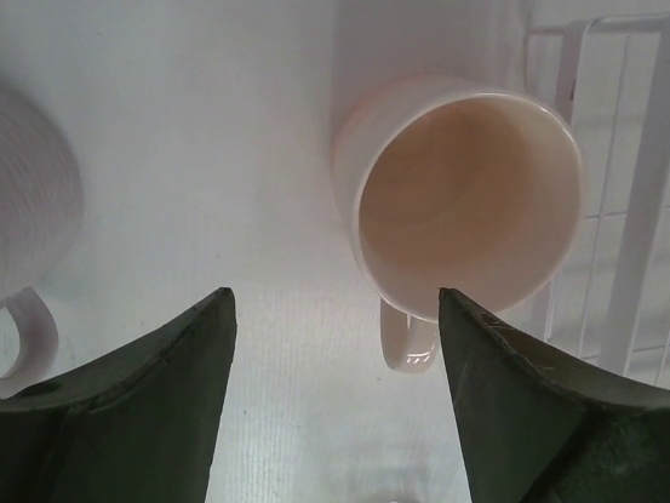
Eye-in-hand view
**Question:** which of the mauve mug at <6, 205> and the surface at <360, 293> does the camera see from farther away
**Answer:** surface at <360, 293>

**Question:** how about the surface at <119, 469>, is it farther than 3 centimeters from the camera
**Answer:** yep

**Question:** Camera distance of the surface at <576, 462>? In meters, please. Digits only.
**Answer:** 0.063

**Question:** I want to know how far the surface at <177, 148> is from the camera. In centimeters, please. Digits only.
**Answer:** 22.9

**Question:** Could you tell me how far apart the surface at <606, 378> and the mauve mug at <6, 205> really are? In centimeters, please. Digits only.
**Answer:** 19.6

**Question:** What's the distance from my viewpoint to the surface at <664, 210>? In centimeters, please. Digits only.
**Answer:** 27.3

